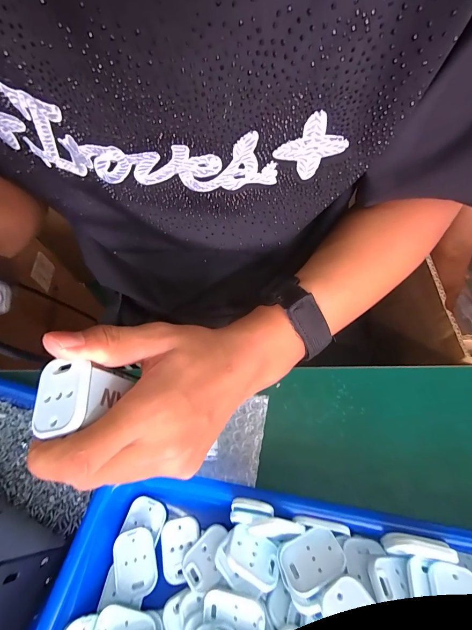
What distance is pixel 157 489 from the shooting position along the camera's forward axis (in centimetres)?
26.0

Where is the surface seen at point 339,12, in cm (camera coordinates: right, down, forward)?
(4.0, -11.7, 12.3)

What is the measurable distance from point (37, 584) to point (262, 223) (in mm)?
290

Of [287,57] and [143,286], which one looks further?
[143,286]

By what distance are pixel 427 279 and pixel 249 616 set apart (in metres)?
0.337

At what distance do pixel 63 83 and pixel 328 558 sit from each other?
313mm

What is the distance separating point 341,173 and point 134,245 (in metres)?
0.188

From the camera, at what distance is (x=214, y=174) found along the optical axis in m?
0.191

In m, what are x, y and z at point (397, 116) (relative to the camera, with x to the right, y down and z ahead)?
(0.081, -0.099, 0.160)

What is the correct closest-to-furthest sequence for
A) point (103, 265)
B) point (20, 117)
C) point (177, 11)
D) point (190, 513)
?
point (177, 11) → point (20, 117) → point (190, 513) → point (103, 265)

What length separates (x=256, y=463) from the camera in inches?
10.48

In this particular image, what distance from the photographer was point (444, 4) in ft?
0.395

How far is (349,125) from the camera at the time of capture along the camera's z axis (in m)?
0.172

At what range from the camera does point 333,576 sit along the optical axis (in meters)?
0.201

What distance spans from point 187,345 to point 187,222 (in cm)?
10.3

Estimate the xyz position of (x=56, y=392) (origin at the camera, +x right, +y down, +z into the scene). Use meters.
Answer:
(-0.090, 0.039, 0.160)

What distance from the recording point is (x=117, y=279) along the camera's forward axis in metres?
0.336

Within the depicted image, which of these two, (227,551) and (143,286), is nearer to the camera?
(227,551)

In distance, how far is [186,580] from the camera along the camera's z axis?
8.86 inches

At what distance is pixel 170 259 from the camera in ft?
1.002

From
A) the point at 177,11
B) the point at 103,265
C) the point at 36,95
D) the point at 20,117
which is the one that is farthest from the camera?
the point at 103,265

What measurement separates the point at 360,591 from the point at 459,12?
0.939ft

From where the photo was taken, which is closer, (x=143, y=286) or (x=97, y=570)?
(x=97, y=570)
